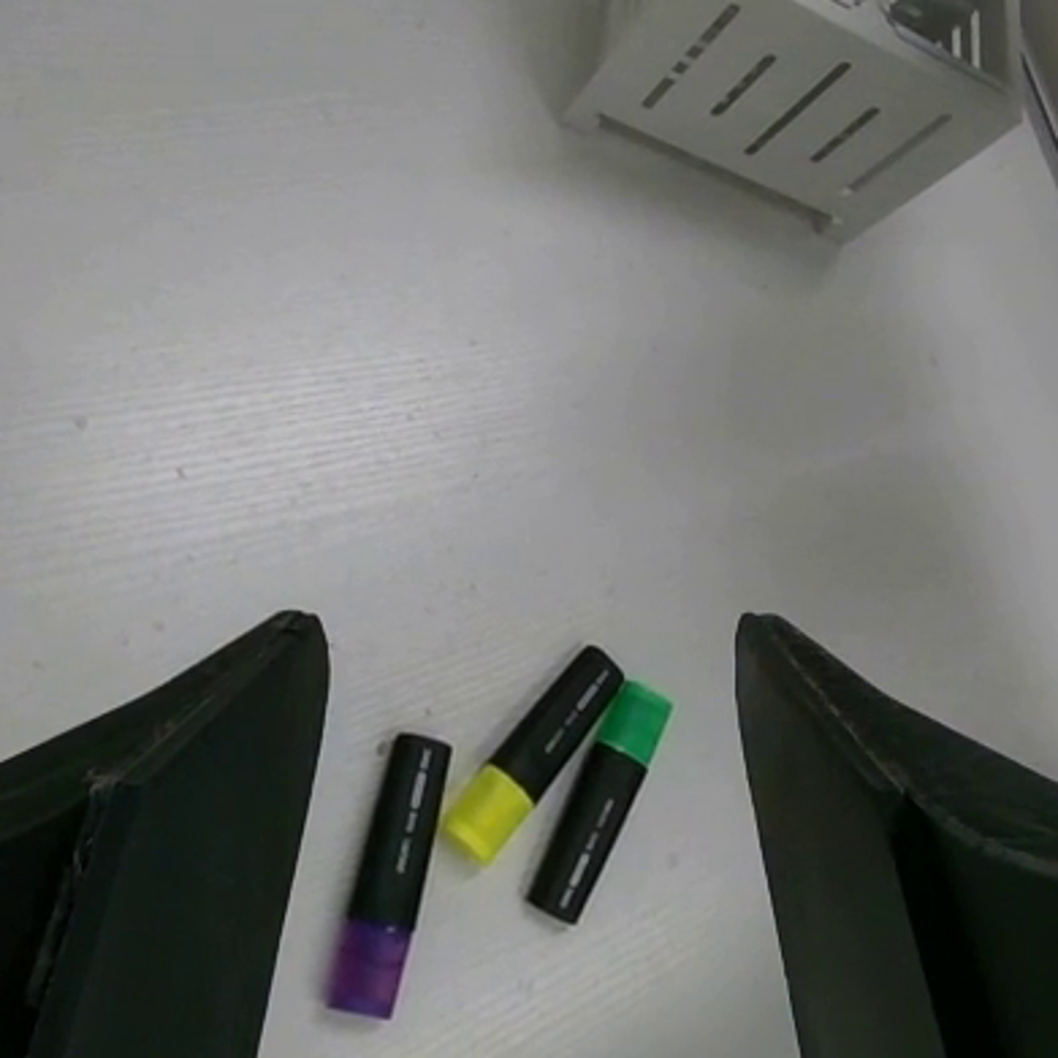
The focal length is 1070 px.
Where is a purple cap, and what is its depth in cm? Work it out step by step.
Location: (373, 948)
Endpoints: (357, 1012), (379, 925)
Span in the image = √((379 - 357)² + (1012 - 925)²) = 90 px
Actual span ≈ 3.1 cm
Distance = focal length · actual span / span in the image = 1070 · 3.1 / 90 = 36.9 cm
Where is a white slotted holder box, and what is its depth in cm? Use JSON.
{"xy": [758, 55], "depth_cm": 48.4}
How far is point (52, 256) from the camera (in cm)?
41.5
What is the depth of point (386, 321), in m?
0.472
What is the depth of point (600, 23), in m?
0.571
